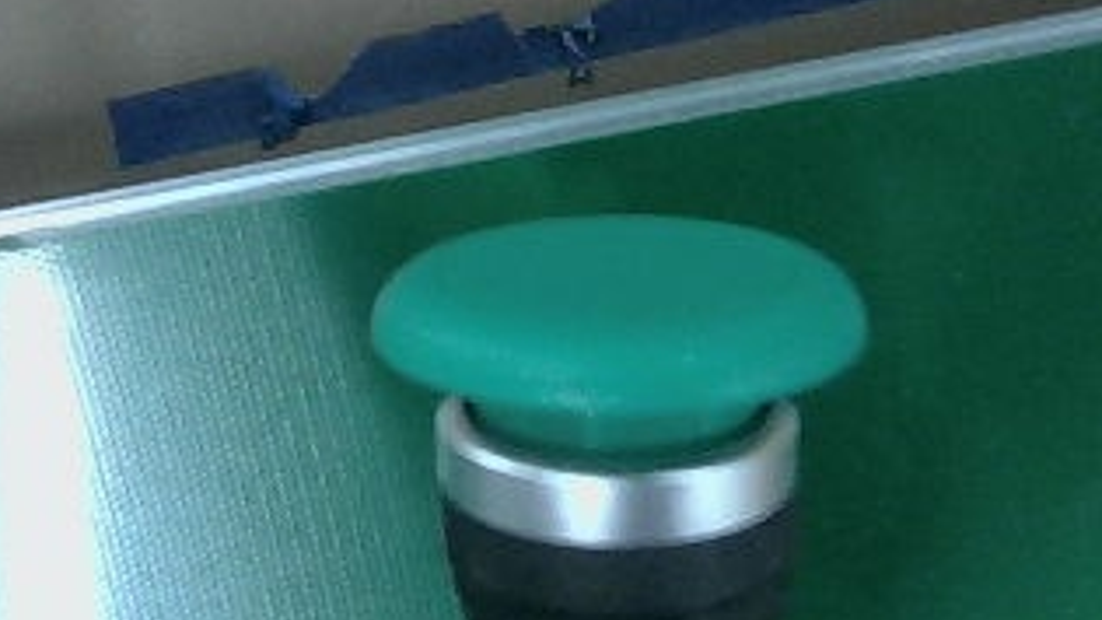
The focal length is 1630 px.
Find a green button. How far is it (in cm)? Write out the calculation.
Location: (599, 338)
Edges: (376, 336), (862, 336)
Span in the image = 862 - 376 = 486 px
Physical span ≈ 4.2 cm
Depth = focal length * physical span / span in the image = 1630 * 4.2 / 486 = 14.1 cm
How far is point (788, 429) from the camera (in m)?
0.138
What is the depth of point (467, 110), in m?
0.237
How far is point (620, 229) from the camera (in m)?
0.158
